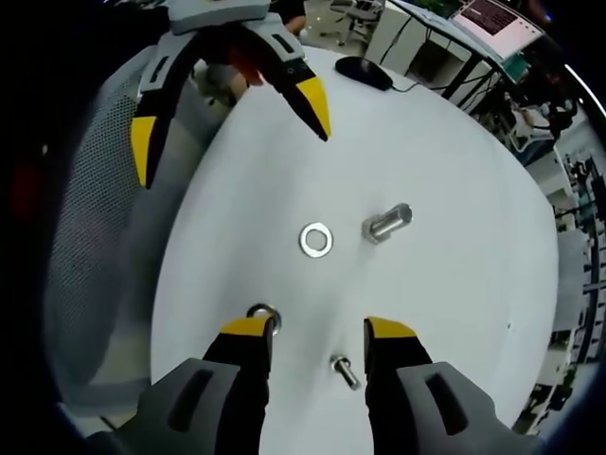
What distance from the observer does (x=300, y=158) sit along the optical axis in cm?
22.5

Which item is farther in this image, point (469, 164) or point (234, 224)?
point (469, 164)

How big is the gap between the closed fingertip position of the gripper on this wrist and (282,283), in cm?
7.5

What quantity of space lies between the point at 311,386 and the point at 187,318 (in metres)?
0.152

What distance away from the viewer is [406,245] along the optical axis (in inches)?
8.57

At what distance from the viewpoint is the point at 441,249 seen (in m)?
0.223

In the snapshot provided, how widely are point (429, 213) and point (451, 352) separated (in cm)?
20.2

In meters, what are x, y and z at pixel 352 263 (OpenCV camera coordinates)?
(0.044, 0.034, 0.205)

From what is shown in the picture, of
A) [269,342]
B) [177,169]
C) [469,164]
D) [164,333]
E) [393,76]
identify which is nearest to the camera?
[269,342]

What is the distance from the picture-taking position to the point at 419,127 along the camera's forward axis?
0.270 m

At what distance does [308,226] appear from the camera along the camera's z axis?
20.7 cm

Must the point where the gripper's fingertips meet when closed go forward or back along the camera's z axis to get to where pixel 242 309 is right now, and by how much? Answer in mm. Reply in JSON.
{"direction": "forward", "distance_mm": 56}

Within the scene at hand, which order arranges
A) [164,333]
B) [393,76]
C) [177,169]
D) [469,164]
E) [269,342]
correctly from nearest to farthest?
[269,342], [164,333], [177,169], [469,164], [393,76]

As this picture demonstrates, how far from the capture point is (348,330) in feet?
0.621

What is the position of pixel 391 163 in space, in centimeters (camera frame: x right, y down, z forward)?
(10.7, -9.0, 24.1)

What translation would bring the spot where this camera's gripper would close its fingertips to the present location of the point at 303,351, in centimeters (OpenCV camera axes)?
(-1.1, 6.0, 5.4)

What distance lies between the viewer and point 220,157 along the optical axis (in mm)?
215

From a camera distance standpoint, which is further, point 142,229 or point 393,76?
point 393,76

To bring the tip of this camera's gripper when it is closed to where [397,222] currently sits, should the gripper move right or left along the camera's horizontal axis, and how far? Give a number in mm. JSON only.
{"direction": "right", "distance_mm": 68}

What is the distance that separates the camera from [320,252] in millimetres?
203

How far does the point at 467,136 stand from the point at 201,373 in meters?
0.509

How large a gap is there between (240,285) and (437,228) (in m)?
0.249

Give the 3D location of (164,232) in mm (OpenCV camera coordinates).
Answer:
(-172, 1, 191)

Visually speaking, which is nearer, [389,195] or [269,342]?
[269,342]

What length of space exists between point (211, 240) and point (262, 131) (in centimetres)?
14.8

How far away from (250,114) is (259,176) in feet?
0.345

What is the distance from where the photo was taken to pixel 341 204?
0.219m
